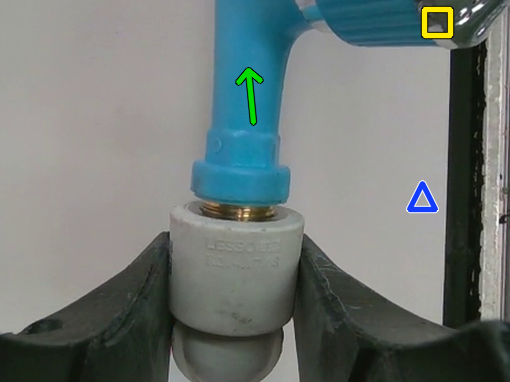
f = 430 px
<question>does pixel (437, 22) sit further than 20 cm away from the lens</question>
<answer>No</answer>
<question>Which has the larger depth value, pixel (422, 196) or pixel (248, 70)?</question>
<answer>Pixel (422, 196)</answer>
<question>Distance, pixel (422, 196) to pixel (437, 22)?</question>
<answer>About 24.3 cm</answer>
